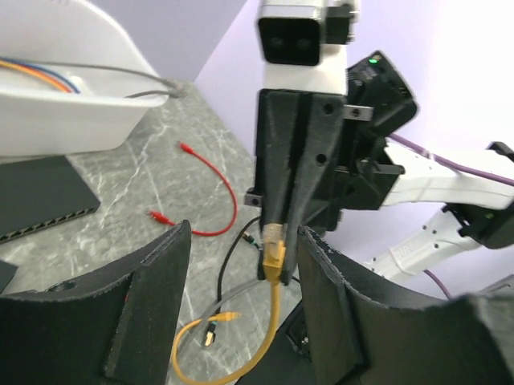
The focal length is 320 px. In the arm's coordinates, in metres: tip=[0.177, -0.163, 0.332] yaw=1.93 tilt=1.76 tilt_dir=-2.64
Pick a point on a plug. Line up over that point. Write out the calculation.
Plug: at (275, 245)
Where the gripper would land: below the picture
Offset right in the picture ≈ 0.025 m
Offset up in the picture ≈ 0.011 m
Picture right, in the arm's axes = (cos(yaw), sin(yaw)) = (cos(1.93), sin(1.93)) = (-0.352, 0.936)
Picture up, in the arm's axes = (-sin(yaw), cos(yaw)) = (-0.936, -0.352)
Move = offset right * picture right + offset up * picture up = 0.025 * (-0.352, 0.936) + 0.011 * (-0.936, -0.352) = (-0.019, 0.020) m
New position = tip + move = (0.177, -0.163) + (-0.019, 0.020) = (0.158, -0.143) m
Distance to move = sqrt((-0.019)^2 + 0.020^2) = 0.028 m
Lined up already (within 0.02 m)? 0.028 >= 0.02, so no
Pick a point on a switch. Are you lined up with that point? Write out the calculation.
Switch: at (40, 192)
Where the gripper would land: below the picture
Offset right in the picture ≈ -0.139 m
Offset up in the picture ≈ 0.224 m
Picture right, in the arm's axes = (cos(yaw), sin(yaw)) = (cos(1.93), sin(1.93)) = (-0.352, 0.936)
Picture up, in the arm's axes = (-sin(yaw), cos(yaw)) = (-0.936, -0.352)
Move = offset right * picture right + offset up * picture up = -0.139 * (-0.352, 0.936) + 0.224 * (-0.936, -0.352) = (-0.161, -0.209) m
New position = tip + move = (0.177, -0.163) + (-0.161, -0.209) = (0.016, -0.372) m
Distance to move = sqrt((-0.161)^2 + (-0.209)^2) = 0.264 m
Lined up (within 0.02 m)? 0.264 >= 0.02, so no
